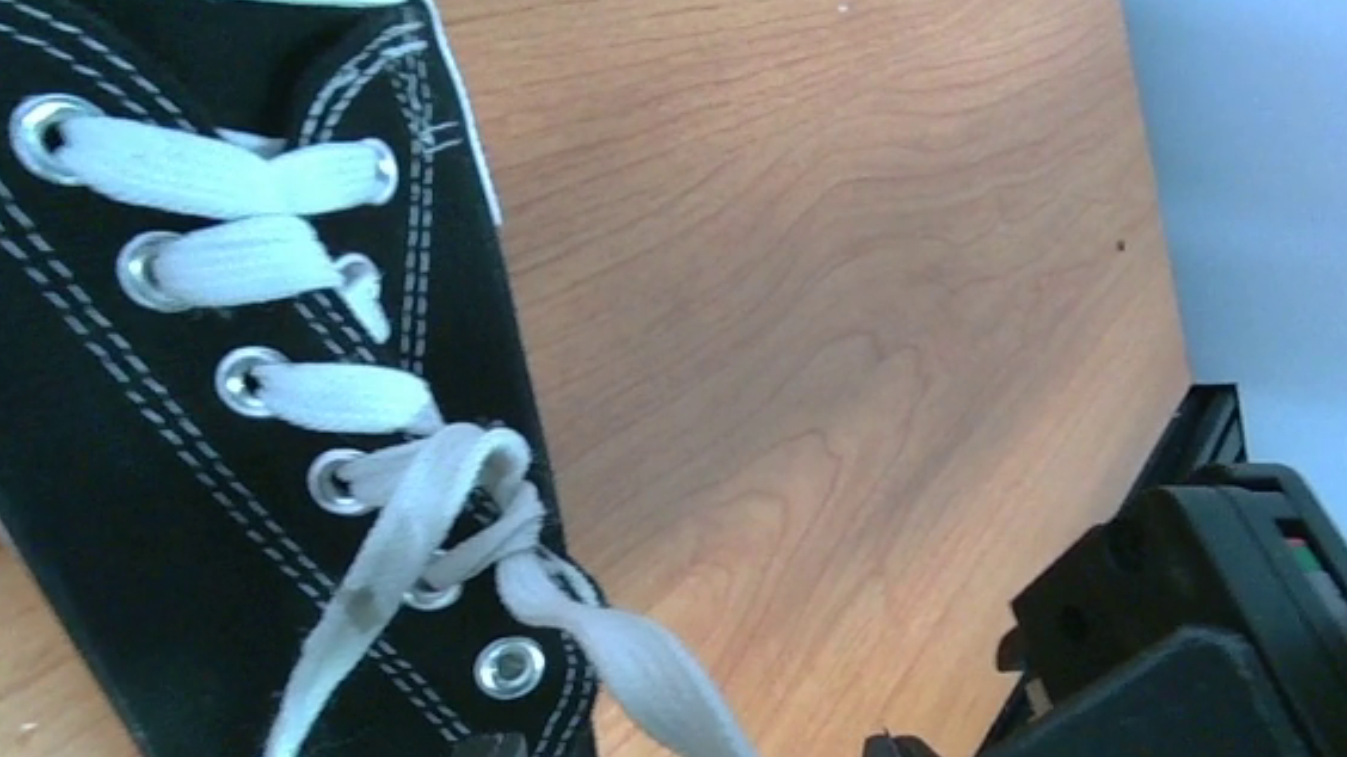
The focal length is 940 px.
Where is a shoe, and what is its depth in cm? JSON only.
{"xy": [235, 397], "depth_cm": 11.7}
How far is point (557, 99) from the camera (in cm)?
20.5
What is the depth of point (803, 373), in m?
0.27
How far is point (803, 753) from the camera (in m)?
0.26
